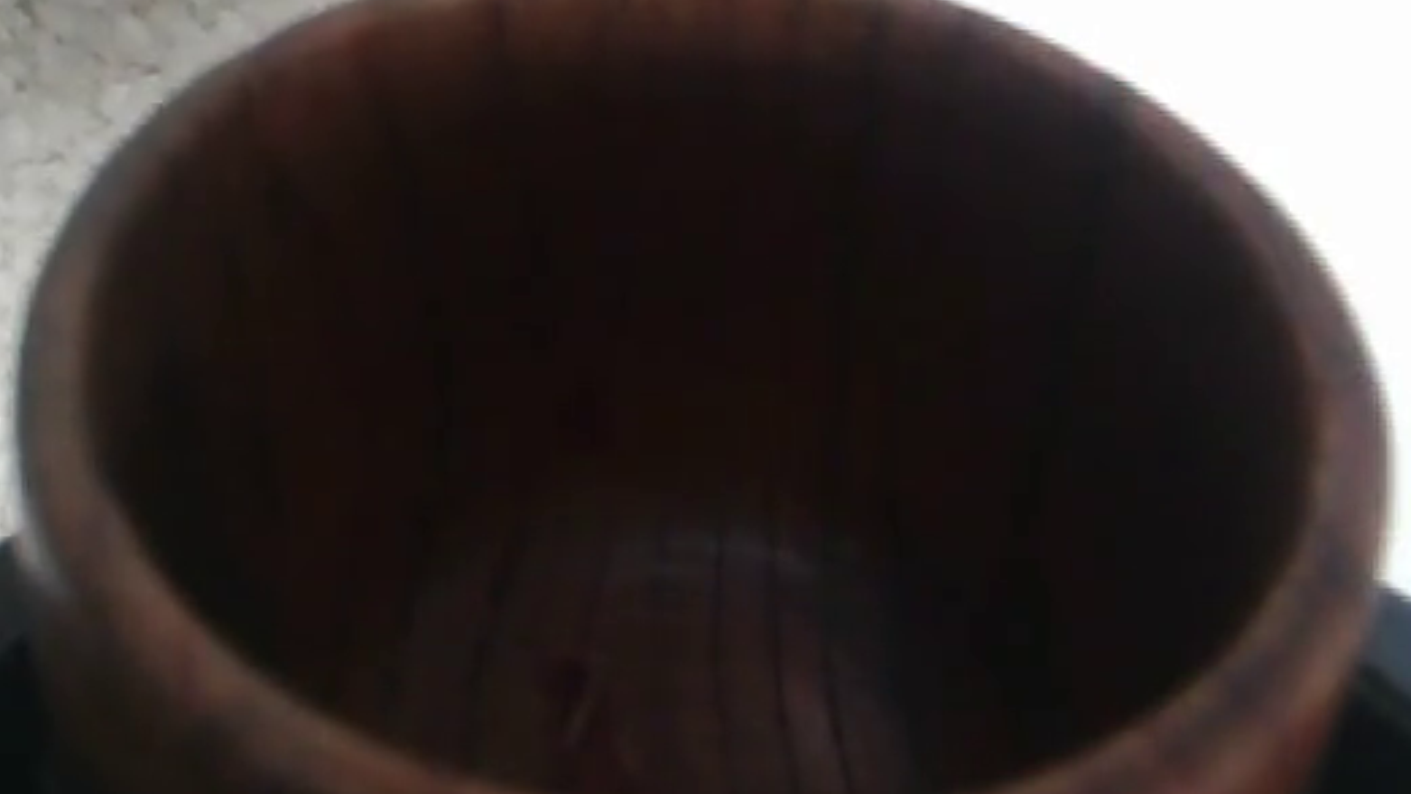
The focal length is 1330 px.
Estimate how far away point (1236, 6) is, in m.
0.322
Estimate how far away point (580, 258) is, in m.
0.115
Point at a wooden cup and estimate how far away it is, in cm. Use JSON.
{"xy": [694, 437], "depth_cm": 12.4}
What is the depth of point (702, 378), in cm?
12.2
